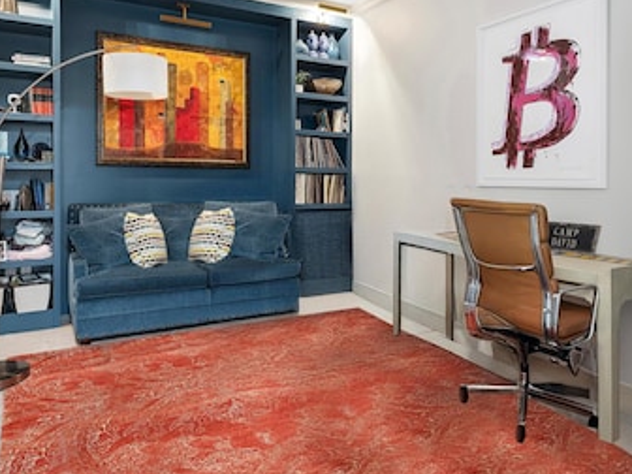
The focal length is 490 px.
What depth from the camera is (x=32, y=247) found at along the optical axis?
3.51 meters

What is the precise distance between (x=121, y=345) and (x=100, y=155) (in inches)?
60.8

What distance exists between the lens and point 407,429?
2316 mm

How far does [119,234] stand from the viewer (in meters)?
3.54

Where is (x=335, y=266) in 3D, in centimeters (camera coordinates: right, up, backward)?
(17, -24, -469)

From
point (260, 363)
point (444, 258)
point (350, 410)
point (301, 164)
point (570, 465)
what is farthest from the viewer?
point (301, 164)

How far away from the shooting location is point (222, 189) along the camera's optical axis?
4412 millimetres

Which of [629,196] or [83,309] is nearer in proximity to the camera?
[629,196]

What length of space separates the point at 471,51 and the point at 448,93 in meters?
0.33

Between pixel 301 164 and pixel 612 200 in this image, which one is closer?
pixel 612 200

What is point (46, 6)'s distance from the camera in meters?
3.53

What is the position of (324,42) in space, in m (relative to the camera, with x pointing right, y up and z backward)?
(0.07, 1.84, -4.45)

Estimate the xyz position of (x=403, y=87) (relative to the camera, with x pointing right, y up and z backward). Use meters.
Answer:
(0.71, 1.25, -3.98)

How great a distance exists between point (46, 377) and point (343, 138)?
3.12m

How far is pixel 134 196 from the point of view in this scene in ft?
13.3

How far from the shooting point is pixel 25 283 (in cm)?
345

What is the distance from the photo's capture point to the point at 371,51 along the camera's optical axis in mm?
4358

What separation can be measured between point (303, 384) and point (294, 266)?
1.32m

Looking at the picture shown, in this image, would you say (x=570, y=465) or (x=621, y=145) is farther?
(x=621, y=145)

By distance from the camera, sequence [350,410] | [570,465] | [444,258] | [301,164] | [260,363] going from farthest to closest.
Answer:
1. [301,164]
2. [444,258]
3. [260,363]
4. [350,410]
5. [570,465]

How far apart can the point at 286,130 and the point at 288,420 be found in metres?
2.68

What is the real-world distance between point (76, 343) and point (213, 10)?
9.31 feet

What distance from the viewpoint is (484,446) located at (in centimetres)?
220
